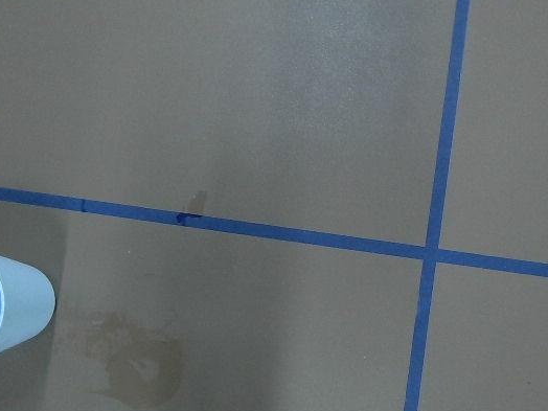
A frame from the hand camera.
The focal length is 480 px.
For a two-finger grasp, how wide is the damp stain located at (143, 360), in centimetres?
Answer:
8 cm
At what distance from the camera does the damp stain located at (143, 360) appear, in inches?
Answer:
14 in
